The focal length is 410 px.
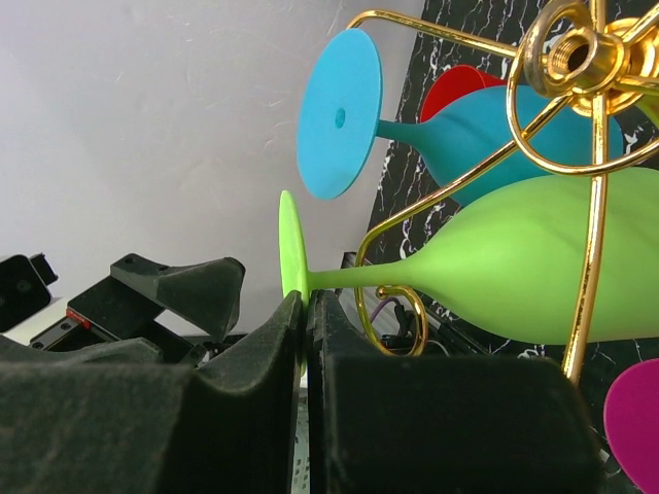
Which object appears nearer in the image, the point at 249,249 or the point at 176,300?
the point at 176,300

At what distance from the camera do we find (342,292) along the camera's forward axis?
82.5 cm

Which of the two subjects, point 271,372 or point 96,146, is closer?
point 271,372

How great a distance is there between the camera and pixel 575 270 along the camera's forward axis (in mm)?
150

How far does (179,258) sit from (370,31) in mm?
484

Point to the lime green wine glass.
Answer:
(535,268)

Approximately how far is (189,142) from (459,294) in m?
0.537

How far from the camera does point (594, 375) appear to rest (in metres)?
0.396

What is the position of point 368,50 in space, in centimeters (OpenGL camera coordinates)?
(1.5, 8.0, -16.2)

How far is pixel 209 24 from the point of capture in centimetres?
55.2

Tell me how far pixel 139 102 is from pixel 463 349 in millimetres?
553

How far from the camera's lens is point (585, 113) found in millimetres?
111

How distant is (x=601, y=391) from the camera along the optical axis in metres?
0.388

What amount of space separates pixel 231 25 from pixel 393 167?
12.98 inches

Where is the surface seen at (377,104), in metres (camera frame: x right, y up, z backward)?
(0.018, 0.056, -0.156)

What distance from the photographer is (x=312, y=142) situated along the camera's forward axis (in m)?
0.207

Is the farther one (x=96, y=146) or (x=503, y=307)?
(x=96, y=146)

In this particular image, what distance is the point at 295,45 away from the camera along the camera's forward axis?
0.611 m
